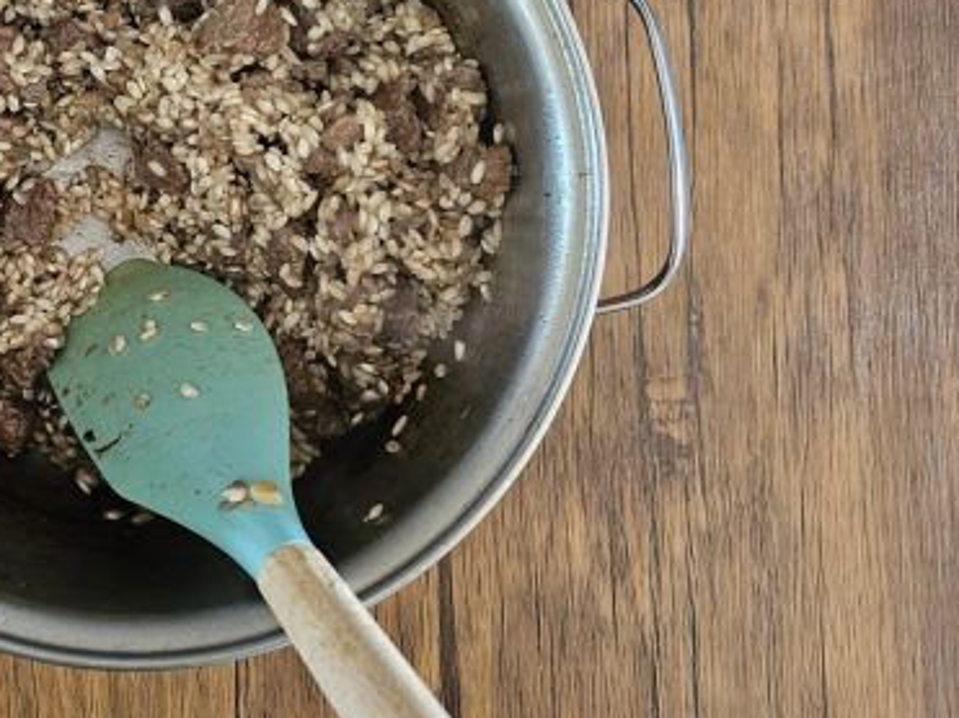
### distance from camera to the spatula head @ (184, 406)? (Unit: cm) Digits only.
68.4

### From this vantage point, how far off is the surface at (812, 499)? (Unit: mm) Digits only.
813

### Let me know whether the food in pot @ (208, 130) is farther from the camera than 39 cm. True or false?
true

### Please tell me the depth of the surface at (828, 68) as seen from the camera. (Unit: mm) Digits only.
818

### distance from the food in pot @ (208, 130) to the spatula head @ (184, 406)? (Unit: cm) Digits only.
9.0

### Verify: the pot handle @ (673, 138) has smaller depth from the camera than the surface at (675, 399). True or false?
true

